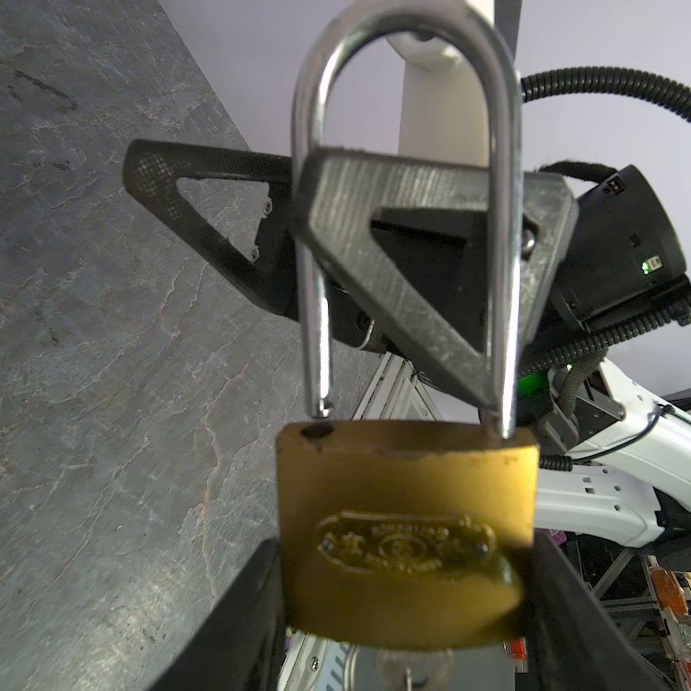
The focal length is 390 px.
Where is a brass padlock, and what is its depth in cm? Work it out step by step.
Pixel: (387, 524)
Edges: (281, 534), (532, 534)
Size in the image = 532 - 281 = 251 px
Physical size ≈ 5.2 cm
Distance from the camera = focal length × physical size / size in the image = 390 × 5.2 / 251 = 8.1 cm
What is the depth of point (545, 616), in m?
0.076
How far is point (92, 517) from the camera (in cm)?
25.3
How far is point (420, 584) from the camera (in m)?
0.078
